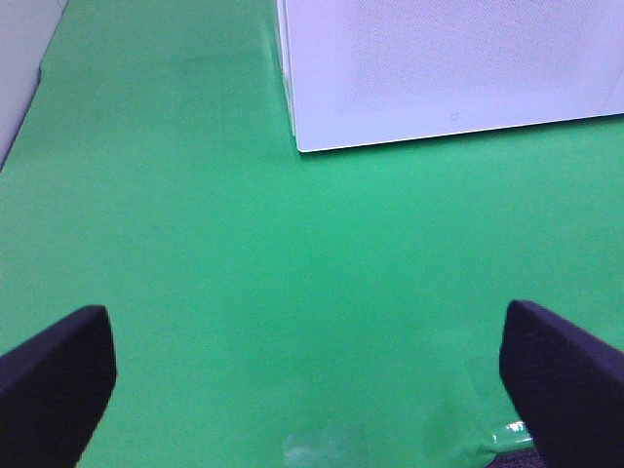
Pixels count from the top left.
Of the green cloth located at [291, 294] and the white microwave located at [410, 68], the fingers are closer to the green cloth.
